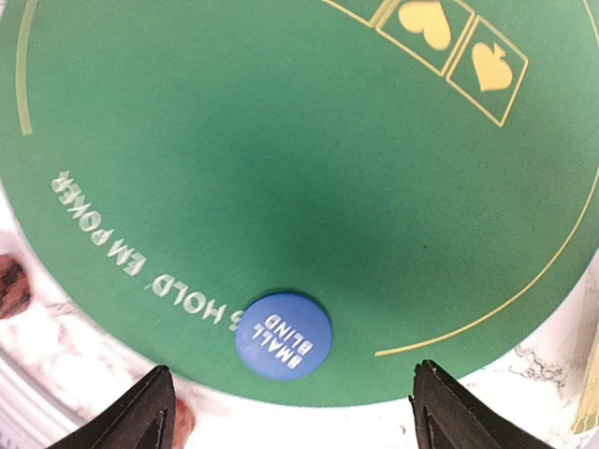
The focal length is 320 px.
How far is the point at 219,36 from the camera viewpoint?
0.459 ft

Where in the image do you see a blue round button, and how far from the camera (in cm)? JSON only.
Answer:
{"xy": [282, 337], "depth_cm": 15.4}

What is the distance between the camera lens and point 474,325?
16.2cm

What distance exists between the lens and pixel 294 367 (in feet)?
0.511

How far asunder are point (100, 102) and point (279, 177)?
104mm

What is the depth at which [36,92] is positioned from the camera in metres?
0.138

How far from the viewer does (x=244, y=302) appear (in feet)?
0.509

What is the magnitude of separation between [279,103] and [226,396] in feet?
0.523

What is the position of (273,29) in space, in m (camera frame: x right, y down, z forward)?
(-0.009, -0.095, 0.141)

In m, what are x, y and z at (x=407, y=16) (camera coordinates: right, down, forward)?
(0.062, -0.110, 0.141)

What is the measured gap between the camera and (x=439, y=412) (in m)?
0.075

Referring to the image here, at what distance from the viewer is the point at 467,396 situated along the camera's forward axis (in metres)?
0.068

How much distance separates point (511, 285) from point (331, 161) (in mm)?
132

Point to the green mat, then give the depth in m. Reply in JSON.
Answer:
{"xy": [280, 160], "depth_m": 0.148}

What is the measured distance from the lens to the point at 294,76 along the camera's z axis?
0.472ft

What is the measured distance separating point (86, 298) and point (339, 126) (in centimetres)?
16.3
